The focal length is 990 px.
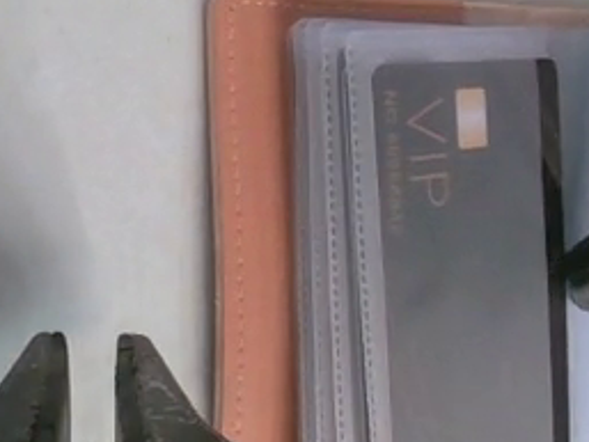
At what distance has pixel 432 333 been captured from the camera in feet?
0.609

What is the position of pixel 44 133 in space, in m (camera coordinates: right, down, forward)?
(-0.040, -0.014, 0.154)

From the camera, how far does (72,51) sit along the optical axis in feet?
0.511

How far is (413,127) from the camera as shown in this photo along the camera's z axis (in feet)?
0.598

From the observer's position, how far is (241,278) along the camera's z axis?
17.3 centimetres

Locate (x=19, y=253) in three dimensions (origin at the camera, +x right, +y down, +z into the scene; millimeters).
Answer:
(-44, 5, 152)

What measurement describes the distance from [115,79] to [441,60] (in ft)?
0.201

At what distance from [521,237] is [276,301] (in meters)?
0.054

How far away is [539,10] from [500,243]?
0.054 meters

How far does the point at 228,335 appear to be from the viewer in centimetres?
17.2

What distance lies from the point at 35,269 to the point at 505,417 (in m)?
0.097

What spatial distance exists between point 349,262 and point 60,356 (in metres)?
0.061

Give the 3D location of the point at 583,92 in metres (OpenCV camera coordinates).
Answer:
(0.057, -0.026, 0.215)

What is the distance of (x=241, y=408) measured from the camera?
0.174 meters

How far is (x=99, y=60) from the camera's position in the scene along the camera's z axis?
6.26 inches

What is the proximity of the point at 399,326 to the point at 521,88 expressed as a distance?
0.054 m

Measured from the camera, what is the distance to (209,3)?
0.171 m

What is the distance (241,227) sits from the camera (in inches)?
6.79
